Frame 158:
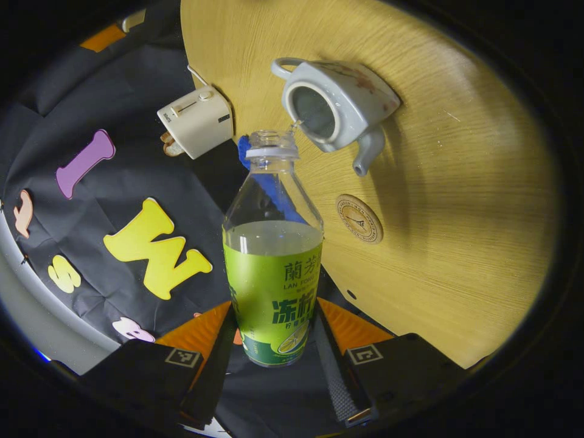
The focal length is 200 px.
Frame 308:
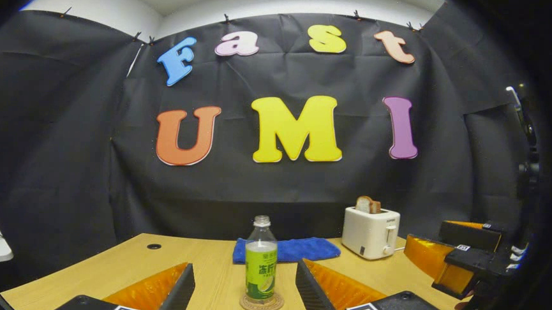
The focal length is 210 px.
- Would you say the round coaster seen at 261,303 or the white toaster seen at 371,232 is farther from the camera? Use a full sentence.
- As for the round coaster seen at 261,303 and the white toaster seen at 371,232, the farther away is the white toaster.
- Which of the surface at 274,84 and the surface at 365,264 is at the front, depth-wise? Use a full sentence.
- Looking at the surface at 274,84 and the surface at 365,264, what sits nearer the lens is the surface at 365,264.
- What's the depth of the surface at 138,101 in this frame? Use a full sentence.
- The surface at 138,101 has a depth from the camera of 819mm.
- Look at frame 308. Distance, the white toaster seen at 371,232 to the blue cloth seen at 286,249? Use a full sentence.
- Taking depth into account, the white toaster seen at 371,232 and the blue cloth seen at 286,249 are 255mm apart.
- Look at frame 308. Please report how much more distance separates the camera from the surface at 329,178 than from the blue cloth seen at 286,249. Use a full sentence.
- Behind the blue cloth seen at 286,249, at a greater camera distance, sits the surface at 329,178, by 163mm.
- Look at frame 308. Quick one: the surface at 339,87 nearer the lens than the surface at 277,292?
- No
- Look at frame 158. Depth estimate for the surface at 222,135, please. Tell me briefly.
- The surface at 222,135 appears at a camera distance of 421mm.
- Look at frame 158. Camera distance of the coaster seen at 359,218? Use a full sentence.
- Along the camera's viewing axis, the coaster seen at 359,218 is 298mm out.
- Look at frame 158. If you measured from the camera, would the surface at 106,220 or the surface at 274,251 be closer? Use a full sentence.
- Between the surface at 106,220 and the surface at 274,251, the one closer to the camera is the surface at 274,251.
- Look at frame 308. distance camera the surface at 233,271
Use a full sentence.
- From where the picture was taken, the surface at 233,271 is about 431mm away.
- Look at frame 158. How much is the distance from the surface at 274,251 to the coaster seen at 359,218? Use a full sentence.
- Going straight from the surface at 274,251 to the coaster seen at 359,218 covers 238mm.
